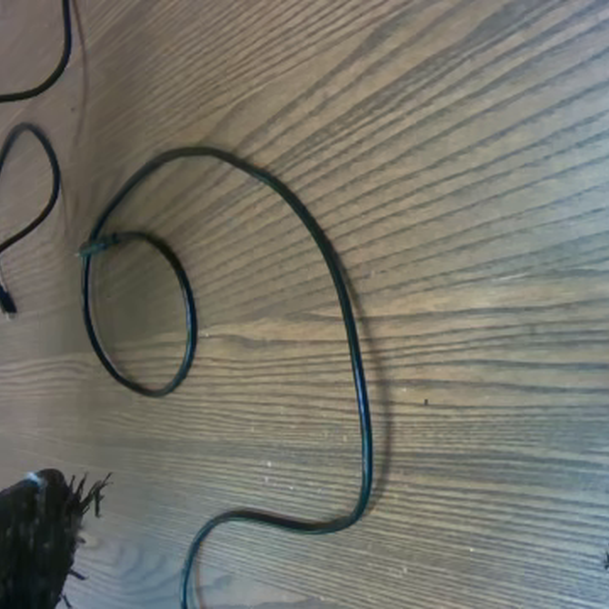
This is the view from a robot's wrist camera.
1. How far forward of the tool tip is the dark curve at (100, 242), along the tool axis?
31.1 cm.
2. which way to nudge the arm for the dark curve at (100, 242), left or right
Left.
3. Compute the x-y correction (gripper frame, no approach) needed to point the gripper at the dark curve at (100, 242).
19.1 cm to the left, 5.6 cm down.
